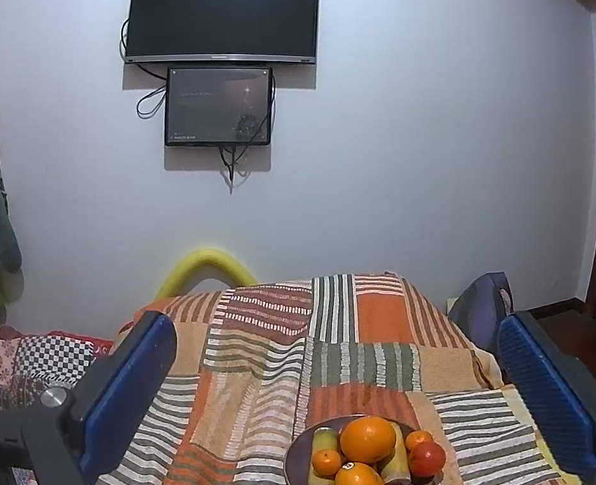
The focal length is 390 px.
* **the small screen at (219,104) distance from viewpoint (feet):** 4
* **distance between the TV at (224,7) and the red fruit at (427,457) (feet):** 5
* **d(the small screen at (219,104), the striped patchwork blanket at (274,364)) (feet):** 3
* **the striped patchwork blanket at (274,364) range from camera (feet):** 2
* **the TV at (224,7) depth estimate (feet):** 4
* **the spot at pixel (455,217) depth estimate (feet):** 6
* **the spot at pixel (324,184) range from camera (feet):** 5
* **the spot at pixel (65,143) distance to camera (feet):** 4
